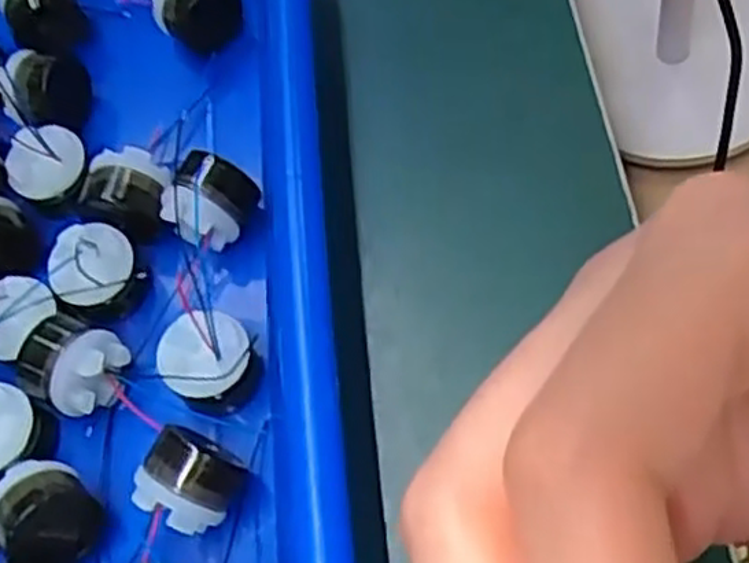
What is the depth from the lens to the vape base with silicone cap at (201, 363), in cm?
21.9
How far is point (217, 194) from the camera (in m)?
0.226
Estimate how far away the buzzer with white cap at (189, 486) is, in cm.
20.7
